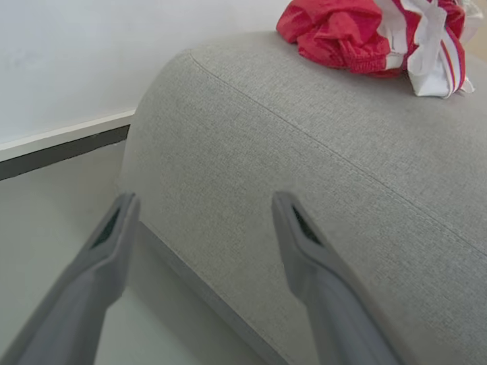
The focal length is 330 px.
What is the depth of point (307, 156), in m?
0.30
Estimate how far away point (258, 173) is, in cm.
31.6
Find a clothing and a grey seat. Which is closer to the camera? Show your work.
Clothing: at (378, 21), depth: about 33.0 cm
Grey seat: at (444, 187), depth: about 27.2 cm
Depths: 27.2 < 33.0
Answer: grey seat
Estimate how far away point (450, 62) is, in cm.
35.5
